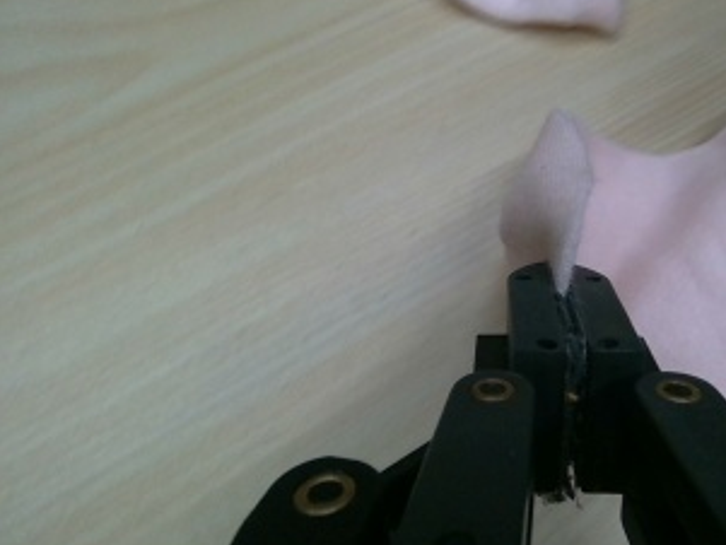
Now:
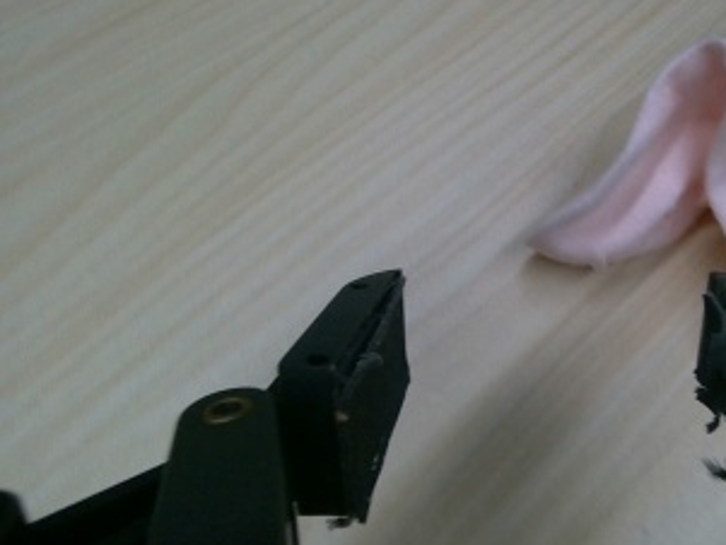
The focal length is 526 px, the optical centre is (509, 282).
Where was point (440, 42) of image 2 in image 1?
out of view
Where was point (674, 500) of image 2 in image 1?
[477, 112]
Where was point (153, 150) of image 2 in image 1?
out of view
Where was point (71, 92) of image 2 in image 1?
out of view
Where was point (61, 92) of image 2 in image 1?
out of view
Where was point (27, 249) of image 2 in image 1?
out of view
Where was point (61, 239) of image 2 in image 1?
out of view
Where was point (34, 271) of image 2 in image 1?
out of view
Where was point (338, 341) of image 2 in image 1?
on the gripper
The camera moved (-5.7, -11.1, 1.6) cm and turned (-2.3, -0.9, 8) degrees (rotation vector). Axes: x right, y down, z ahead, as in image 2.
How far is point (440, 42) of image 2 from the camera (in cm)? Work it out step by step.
Match in image 1: out of view, so can't triangulate
Depth ≈ 18.9 cm
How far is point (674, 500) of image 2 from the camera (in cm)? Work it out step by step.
Match in image 1: (477, 112)
Lens distortion: small
With the camera's turn undone = (477, 112) rotated by (2.3, 0.9, -8) degrees = (460, 94)
Parallax in y = 94 − 500 = -406 px
Pixels from centre = 94 − 282 = -188 px
Depth = (focal length × move down − pixels from centre × move ahead) ÷ parallax = (526 × (-11.1) − (-188) × 1.6) ÷ (-406) = (-5838.6 − (-300.8)) ÷ (-406) = -5537.8 ÷ (-406) = 13.6 cm
